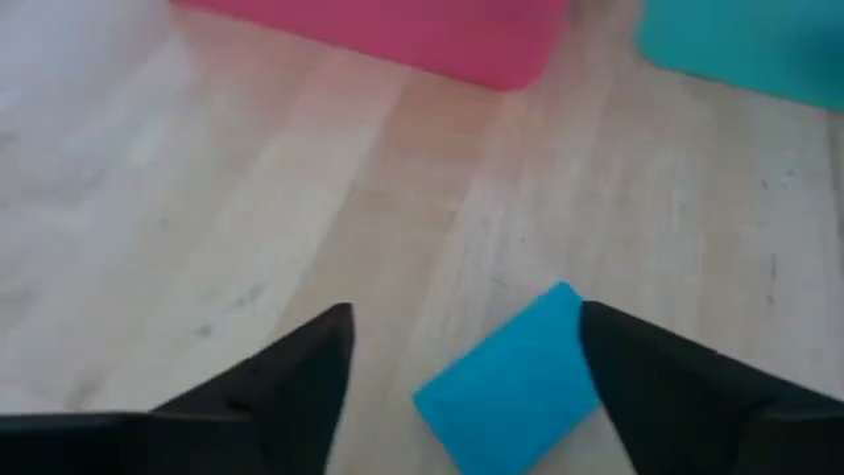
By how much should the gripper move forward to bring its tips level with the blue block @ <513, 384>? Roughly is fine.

Along where the gripper points, the separation between its tips and the blue block @ <513, 384> is 14 millimetres.

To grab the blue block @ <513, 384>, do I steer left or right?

Relative to my fingers, the blue block @ <513, 384> is on my right.

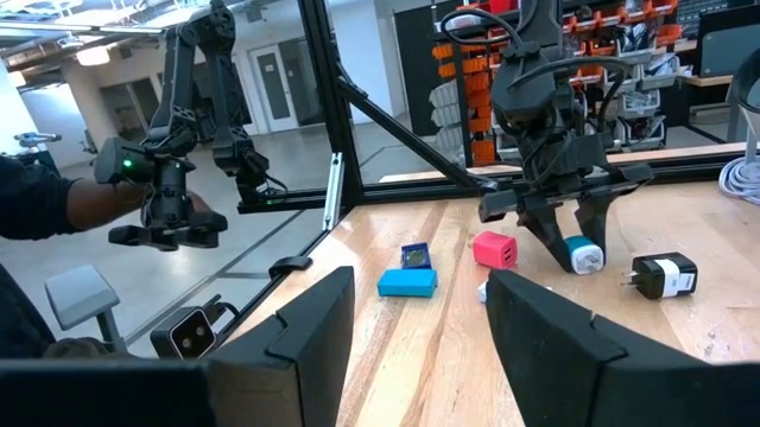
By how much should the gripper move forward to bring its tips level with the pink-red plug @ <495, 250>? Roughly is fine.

Along where the gripper points, the separation between its tips and the pink-red plug @ <495, 250> is 293 millimetres.

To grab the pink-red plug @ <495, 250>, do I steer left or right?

Relative to my fingers, the pink-red plug @ <495, 250> is on my right.

